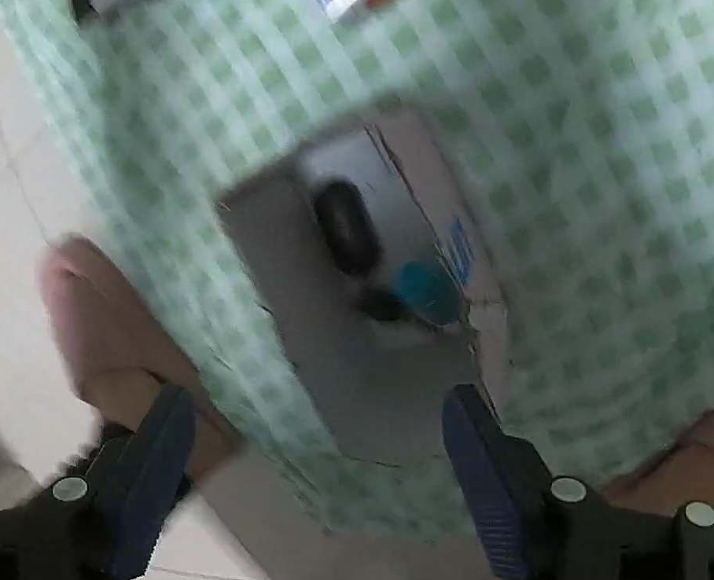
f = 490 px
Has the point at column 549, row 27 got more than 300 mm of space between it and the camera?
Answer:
No
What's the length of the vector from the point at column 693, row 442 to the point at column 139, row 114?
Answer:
Around 442 mm, point to point.
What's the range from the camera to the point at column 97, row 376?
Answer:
343 mm, roughly.
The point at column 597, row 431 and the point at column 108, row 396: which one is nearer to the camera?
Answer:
Going with the point at column 597, row 431.
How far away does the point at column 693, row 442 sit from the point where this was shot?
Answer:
It's about 245 mm away.
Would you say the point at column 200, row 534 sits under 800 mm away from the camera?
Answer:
Yes
